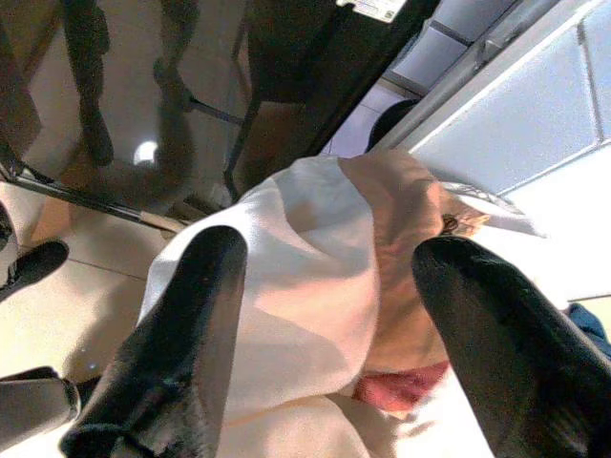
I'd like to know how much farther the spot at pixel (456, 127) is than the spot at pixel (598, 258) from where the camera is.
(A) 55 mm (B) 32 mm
(A)
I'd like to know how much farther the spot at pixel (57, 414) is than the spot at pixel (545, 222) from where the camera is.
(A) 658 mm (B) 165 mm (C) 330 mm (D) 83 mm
(B)
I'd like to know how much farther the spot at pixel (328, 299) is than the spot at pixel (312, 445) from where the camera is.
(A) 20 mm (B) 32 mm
(B)
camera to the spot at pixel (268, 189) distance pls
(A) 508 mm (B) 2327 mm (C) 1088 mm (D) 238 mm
(D)
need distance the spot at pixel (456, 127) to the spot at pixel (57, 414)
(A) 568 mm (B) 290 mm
(A)
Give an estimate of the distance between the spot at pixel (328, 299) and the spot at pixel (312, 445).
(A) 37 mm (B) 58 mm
(B)
